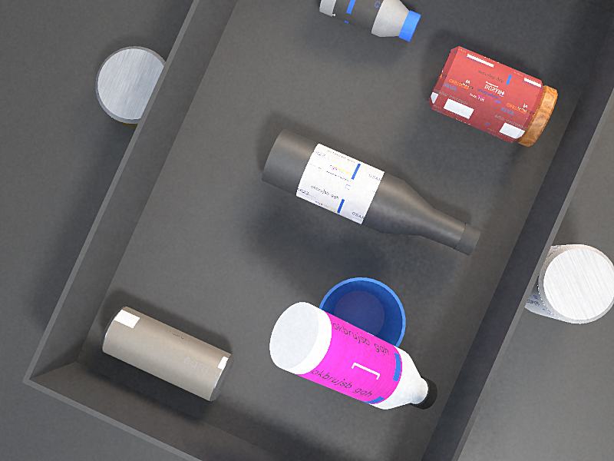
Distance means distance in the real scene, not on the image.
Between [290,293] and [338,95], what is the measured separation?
0.23m

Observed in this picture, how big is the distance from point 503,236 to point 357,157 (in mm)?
181

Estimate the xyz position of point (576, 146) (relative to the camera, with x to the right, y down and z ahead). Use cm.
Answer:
(26.4, -8.2, 69.0)

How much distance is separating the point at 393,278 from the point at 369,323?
0.183 ft

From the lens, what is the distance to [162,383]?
0.78 meters

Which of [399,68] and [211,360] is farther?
[399,68]

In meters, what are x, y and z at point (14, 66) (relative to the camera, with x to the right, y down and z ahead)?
(-0.334, -0.187, 0.803)

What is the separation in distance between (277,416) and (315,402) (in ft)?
0.14

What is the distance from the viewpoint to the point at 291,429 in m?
0.77

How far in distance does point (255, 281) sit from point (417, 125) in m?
0.25

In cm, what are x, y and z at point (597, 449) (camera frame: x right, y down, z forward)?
(31.1, 23.5, 75.4)

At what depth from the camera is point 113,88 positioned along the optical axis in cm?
76.0

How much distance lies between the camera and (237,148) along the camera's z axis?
783mm

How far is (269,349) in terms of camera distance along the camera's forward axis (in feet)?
2.53

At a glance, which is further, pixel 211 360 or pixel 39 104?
pixel 39 104

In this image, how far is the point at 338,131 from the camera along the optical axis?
77.9 centimetres

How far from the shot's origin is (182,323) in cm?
77.8

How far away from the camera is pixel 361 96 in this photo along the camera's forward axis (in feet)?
2.56

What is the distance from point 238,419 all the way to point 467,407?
0.826 feet

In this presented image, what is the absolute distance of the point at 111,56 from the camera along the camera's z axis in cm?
76.2
